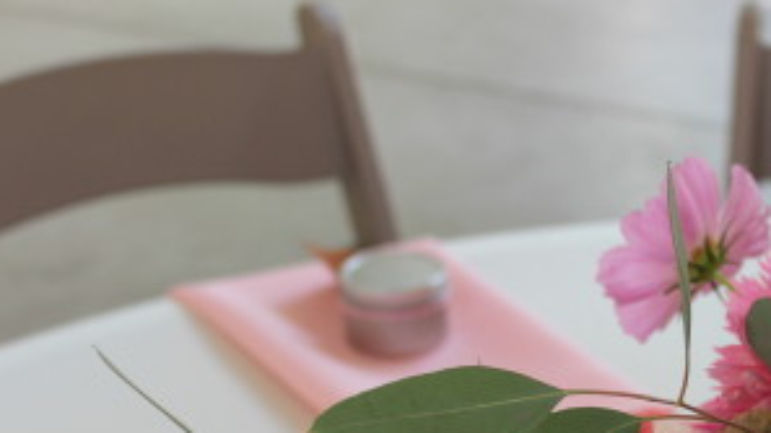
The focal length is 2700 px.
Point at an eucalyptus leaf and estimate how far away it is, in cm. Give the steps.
Location: (442, 413)
Endpoints: (310, 429), (564, 395)
Span in the image = sqrt((564 - 310)^2 + (429 - 395)^2) = 256 px
Real span ≈ 8.3 cm
Depth = focal length * real span / span in the image = 2700 * 8.3 / 256 = 87.5 cm
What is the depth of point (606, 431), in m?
0.881
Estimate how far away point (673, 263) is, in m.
0.958
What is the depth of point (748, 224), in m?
0.968
